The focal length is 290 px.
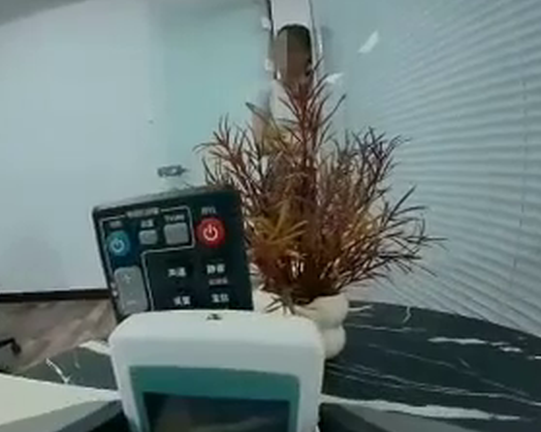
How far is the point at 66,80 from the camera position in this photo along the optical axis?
1.912 m

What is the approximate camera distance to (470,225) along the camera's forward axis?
560 mm

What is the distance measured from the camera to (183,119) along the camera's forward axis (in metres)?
2.101

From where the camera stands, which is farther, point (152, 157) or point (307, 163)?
point (152, 157)

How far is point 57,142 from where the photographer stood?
194.3cm

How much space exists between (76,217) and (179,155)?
38.32 inches

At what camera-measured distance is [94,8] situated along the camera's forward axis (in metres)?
1.899

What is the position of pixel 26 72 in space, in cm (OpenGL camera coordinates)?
(-191.6, 127.6, -183.2)

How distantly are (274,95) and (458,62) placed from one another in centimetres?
92.3

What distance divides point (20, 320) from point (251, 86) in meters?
2.596

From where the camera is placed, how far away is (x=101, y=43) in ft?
6.356

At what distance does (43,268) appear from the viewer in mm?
2014

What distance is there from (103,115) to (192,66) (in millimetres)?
766

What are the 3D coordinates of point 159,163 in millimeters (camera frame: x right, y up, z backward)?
(-813, 411, -2104)

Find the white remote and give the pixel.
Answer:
[214,429]

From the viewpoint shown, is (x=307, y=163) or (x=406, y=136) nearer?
(x=307, y=163)

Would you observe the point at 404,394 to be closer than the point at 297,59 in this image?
Yes

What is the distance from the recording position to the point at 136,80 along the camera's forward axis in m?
2.016
